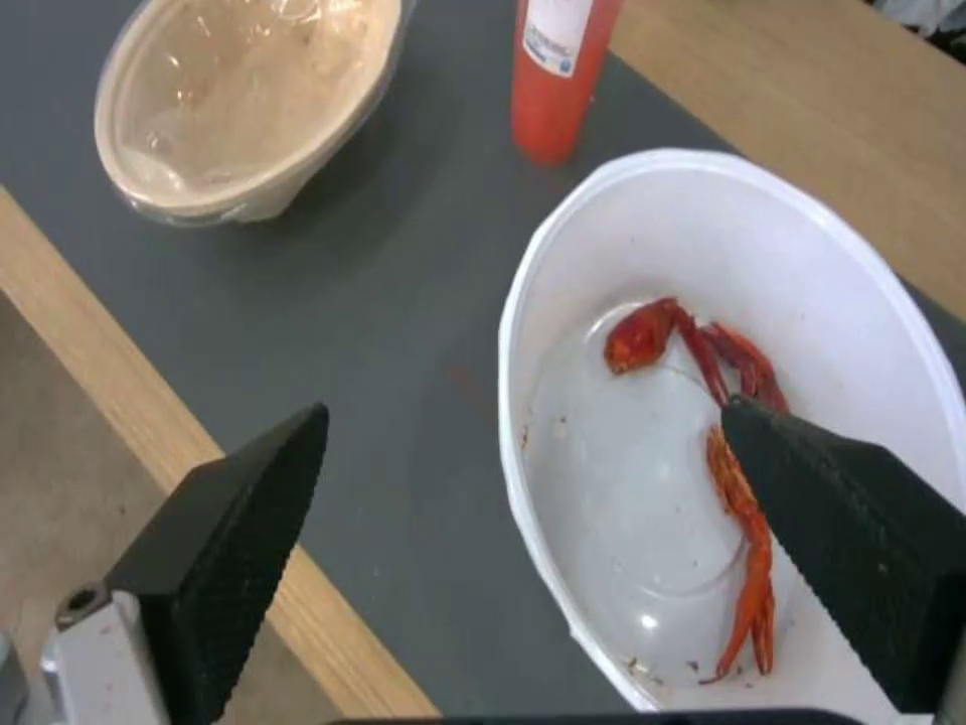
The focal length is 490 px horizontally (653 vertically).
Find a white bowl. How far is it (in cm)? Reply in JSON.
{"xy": [229, 99], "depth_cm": 33.6}
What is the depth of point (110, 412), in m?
0.292
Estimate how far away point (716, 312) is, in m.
0.332
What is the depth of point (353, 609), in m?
0.270
